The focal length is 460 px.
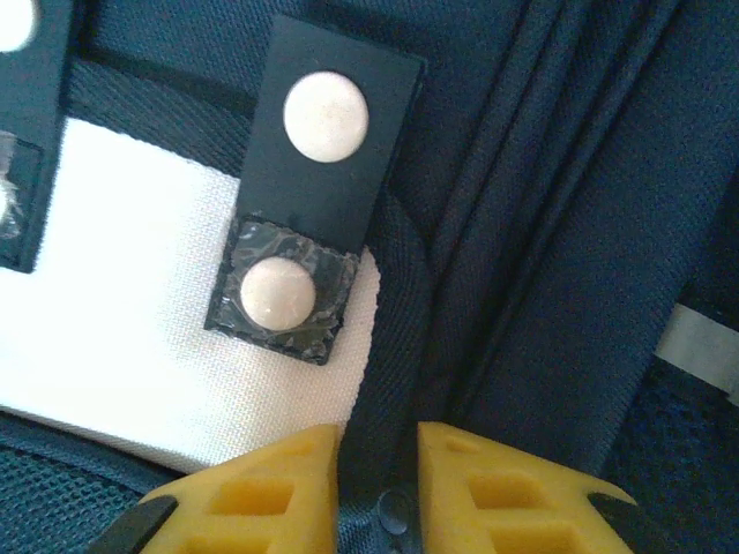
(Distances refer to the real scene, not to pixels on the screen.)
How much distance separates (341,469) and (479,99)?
0.233 feet

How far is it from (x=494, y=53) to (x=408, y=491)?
83mm

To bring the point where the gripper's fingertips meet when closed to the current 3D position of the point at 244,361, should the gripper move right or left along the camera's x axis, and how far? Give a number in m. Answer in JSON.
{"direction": "left", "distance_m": 0.025}

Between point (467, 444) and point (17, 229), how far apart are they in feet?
0.302

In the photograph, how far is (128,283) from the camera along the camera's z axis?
0.292ft

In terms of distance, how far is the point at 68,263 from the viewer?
8.9 cm

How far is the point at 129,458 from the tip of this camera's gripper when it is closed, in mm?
52

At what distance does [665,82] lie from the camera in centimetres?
8.0

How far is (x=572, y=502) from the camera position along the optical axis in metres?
0.061

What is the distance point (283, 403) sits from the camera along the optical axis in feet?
0.283

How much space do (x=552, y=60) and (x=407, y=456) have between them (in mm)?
76

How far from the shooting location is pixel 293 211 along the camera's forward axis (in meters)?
0.074

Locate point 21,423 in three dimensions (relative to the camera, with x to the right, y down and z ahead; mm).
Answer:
(-73, 30, 94)

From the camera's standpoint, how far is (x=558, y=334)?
85 millimetres

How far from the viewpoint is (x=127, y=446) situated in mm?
94

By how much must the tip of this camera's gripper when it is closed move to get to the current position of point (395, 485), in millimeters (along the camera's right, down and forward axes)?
(3, 5, -5)

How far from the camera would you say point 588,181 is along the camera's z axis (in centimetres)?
8.2

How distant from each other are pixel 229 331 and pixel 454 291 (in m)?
0.041

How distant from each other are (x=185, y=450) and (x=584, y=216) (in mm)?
88

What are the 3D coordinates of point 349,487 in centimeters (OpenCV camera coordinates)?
(-0.4, 3.8, 8.4)

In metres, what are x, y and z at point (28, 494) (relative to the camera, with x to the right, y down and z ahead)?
(-0.070, 0.044, 0.093)
